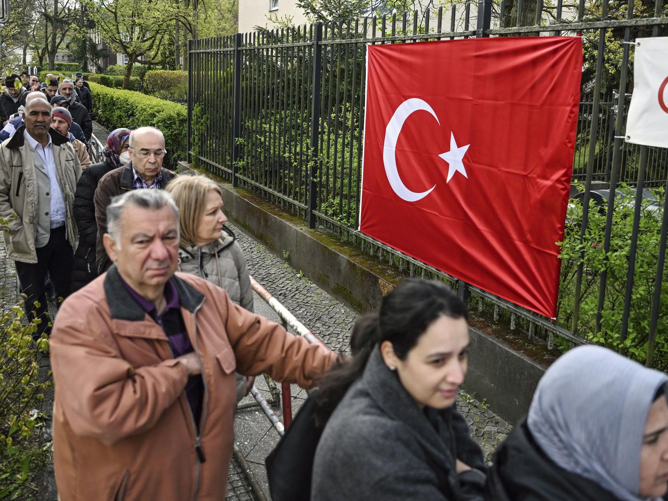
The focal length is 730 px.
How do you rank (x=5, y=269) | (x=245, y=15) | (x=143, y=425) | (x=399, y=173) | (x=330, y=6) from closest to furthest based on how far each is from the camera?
(x=143, y=425) < (x=399, y=173) < (x=5, y=269) < (x=330, y=6) < (x=245, y=15)

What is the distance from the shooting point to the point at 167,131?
14.8m

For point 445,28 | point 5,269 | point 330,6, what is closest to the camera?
point 5,269

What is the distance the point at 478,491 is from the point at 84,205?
4.35 metres

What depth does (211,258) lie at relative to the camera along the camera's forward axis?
3542 mm

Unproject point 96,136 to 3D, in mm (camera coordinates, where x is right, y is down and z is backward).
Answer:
(-6533, -3129, -20022)

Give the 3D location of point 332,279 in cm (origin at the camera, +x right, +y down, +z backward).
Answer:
(-2, 31, -762)

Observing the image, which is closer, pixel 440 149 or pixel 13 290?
pixel 440 149

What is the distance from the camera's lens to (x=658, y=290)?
3868 millimetres

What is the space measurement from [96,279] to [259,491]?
1796 millimetres

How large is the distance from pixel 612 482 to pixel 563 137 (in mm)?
3302

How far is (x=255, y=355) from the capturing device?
2.64m

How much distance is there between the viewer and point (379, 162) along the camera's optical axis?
6.79 m

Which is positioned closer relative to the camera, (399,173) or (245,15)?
(399,173)

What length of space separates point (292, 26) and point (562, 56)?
16.0ft

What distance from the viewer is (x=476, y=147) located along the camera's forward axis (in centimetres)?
535

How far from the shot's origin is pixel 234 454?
4.17m

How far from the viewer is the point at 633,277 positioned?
13.5 ft

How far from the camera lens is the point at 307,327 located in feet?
22.1

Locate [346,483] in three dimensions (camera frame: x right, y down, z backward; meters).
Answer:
(0.03, 0.58, -1.83)

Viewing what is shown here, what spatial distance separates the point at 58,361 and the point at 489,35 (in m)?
4.12

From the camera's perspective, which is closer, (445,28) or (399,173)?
(399,173)

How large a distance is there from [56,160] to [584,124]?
25.4 feet
